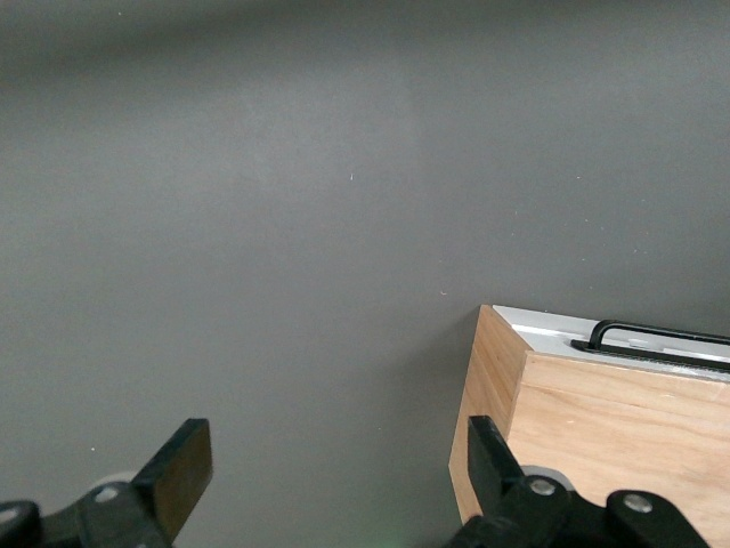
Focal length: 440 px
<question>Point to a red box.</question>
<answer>I can't see the red box here.</answer>
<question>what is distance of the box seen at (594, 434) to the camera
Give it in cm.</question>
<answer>Maybe 42.7 centimeters.</answer>
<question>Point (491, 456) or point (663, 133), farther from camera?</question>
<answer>Point (663, 133) is further away.</answer>
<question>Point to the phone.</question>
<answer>There isn't a phone in this view.</answer>
